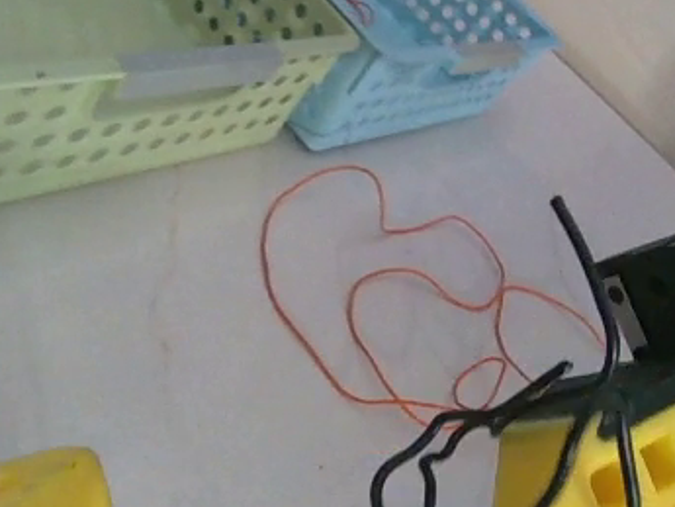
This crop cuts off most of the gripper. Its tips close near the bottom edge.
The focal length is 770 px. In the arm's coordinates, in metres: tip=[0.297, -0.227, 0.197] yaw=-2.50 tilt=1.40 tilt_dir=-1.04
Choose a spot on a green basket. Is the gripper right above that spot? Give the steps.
Green basket: pixel (87, 12)
Going straight down, the gripper lands: below the image
Gap right in the image ≈ -0.114 m
Gap up in the image ≈ 0.329 m
Image right, in the arm's axes = (cos(yaw), sin(yaw)) = (cos(-2.50), sin(-2.50)) = (-0.801, -0.598)
Image up, in the arm's axes = (-sin(yaw), cos(yaw)) = (0.598, -0.801)
Move = gap right × image right + gap up × image up = -0.114 × (-0.801, -0.598) + 0.329 × (0.598, -0.801) = (0.288, -0.195) m
Goal = tip + move = (0.297, -0.227) + (0.288, -0.195) = (0.585, -0.422) m
Length of the move = √(0.288² + (-0.195)²) = 0.348 m
Lined up (within 0.02 m)? 0.348 ≥ 0.02, so no
